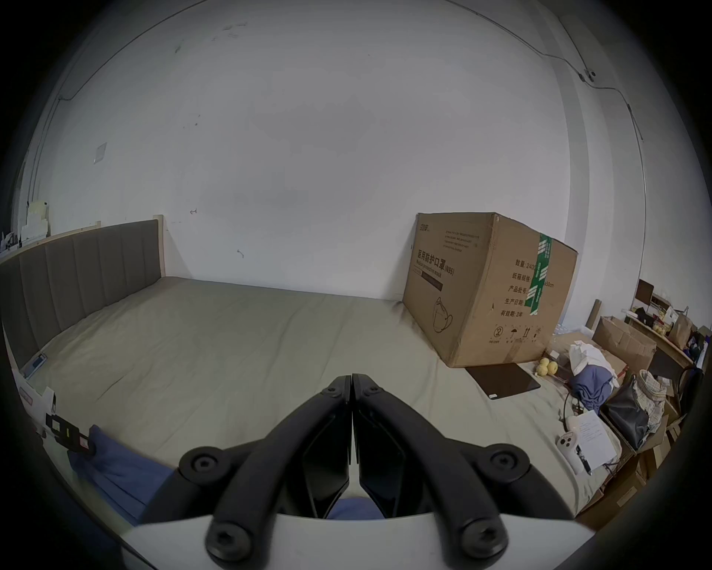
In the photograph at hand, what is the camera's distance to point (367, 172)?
97.1 cm

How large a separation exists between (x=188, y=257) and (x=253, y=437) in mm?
1158

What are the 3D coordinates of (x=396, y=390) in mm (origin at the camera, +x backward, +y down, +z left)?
(-495, 272, -105)

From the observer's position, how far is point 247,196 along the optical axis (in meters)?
0.943

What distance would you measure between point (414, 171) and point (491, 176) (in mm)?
539

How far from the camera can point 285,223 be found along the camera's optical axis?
100.9 centimetres

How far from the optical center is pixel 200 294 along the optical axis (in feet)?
2.765

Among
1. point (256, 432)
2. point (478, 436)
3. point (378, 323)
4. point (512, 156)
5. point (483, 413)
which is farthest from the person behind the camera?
point (512, 156)

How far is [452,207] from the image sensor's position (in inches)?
41.84

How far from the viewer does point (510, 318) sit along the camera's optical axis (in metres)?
0.576

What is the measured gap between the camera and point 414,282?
1.040 meters

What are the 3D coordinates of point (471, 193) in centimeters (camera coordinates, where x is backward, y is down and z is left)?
(-104.3, -53.7, -67.5)

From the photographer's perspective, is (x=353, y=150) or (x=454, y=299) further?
(x=353, y=150)

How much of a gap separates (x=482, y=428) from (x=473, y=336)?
0.951ft

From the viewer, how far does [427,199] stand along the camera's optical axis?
40.87 inches

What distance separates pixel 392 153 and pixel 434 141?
0.882ft

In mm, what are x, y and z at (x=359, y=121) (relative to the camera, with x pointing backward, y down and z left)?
(-877, -848, -20)

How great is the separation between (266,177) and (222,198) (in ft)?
0.892

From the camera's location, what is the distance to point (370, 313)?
948 mm

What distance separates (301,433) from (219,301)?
0.956 meters

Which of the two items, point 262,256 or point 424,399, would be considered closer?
point 424,399

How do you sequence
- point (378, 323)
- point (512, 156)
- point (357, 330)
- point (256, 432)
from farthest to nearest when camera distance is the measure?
point (512, 156) → point (378, 323) → point (357, 330) → point (256, 432)

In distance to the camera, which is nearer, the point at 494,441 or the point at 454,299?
the point at 494,441
